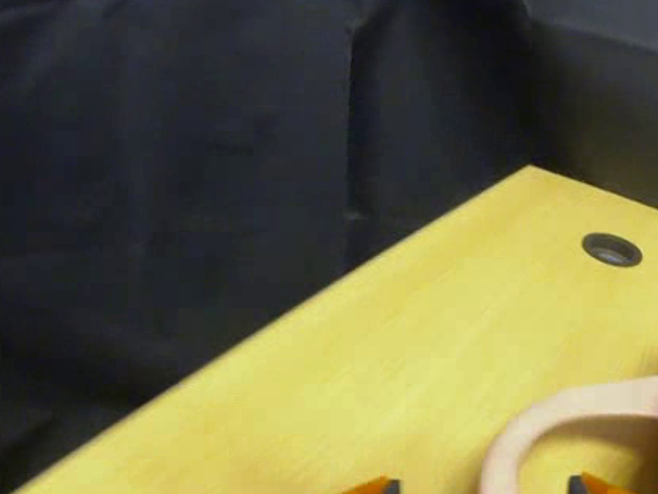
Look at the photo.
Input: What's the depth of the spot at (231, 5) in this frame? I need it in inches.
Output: Close to 16.9 in.
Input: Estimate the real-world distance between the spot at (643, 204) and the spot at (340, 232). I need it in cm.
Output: Roughly 33.7 cm in a straight line.
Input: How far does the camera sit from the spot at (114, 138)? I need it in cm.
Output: The depth is 44.6 cm.
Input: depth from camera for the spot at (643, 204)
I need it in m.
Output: Roughly 0.438 m from the viewpoint.
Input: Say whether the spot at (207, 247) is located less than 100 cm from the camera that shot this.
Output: yes
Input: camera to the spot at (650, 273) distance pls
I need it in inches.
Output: 11.8 in, roughly.
